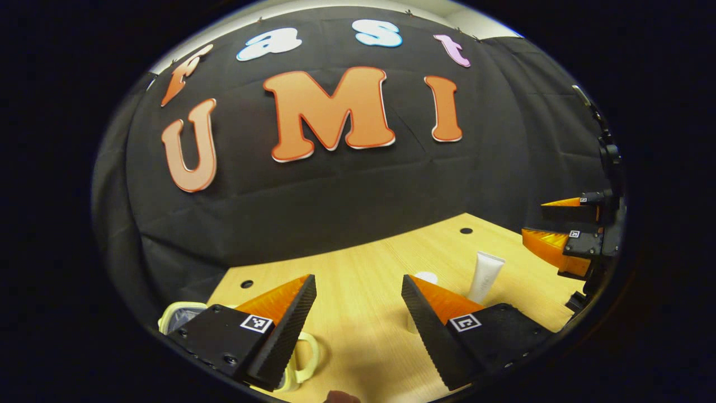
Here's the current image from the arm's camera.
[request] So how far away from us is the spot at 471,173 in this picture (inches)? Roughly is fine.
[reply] The spot at 471,173 sits about 27 inches away.
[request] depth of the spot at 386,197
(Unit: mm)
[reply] 624 millimeters, roughly.
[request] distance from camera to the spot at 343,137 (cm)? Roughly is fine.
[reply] It's about 50 centimeters away.
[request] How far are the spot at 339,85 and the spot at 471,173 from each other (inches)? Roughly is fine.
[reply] ~27 inches
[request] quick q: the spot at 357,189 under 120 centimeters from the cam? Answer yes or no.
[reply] Yes
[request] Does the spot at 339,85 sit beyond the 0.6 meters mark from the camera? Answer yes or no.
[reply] No
